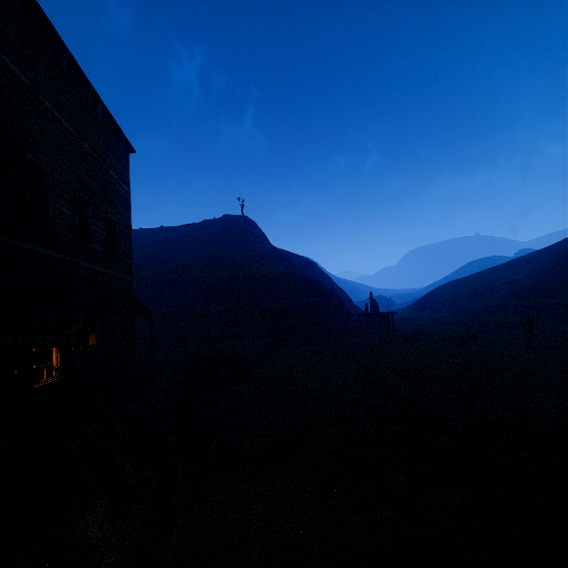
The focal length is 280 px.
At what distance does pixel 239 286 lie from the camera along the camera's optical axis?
2852cm

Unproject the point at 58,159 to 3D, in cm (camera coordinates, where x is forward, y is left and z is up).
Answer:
(781, 621, 343)

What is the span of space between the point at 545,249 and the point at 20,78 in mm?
61948

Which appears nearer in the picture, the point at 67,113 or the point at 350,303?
the point at 67,113

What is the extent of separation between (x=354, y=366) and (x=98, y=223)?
40.2 ft

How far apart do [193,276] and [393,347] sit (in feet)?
72.9

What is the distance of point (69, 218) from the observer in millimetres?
8141

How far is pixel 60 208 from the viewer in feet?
25.4

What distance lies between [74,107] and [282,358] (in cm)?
1438

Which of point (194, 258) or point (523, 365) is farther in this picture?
point (194, 258)

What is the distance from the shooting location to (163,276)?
1271 inches

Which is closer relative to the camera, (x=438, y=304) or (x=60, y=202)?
(x=60, y=202)

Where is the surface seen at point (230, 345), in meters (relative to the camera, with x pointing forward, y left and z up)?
(20.92, 3.96, -4.54)

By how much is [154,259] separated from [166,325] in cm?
2121

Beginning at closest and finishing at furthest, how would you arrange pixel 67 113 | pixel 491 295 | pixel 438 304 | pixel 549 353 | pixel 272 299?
pixel 67 113, pixel 549 353, pixel 272 299, pixel 491 295, pixel 438 304

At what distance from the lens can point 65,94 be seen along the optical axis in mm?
8367

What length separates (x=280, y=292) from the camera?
91.3ft

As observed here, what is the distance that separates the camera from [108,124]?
36.8 feet

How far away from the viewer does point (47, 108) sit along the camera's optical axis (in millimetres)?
7484

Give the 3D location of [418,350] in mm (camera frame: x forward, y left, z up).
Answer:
(16719, -7915, -3892)

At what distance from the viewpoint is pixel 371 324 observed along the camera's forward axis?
868 inches

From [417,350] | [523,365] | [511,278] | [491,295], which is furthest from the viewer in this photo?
[511,278]

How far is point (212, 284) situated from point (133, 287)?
16884mm
